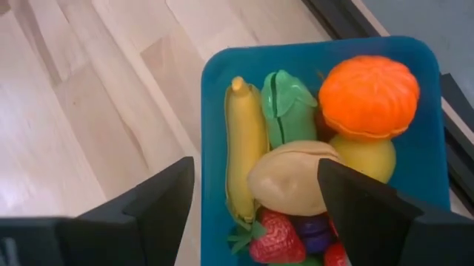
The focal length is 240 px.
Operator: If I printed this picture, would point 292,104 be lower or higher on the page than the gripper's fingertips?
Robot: In the picture, point 292,104 appears higher than the gripper's fingertips.
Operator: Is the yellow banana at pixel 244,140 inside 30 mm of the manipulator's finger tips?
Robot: Nope.
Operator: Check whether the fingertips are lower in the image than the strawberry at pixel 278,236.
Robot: Nope.
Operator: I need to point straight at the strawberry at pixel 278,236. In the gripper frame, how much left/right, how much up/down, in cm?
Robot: Move 1.3 cm right and 4.6 cm down.
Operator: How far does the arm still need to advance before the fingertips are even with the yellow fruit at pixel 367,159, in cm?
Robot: That'd be 2.4 cm.
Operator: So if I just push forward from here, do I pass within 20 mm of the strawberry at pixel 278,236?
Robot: Nope.
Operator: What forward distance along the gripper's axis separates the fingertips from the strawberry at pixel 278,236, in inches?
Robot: 0.3 in.
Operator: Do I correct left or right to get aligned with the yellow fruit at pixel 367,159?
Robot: Pretty sure it's right.
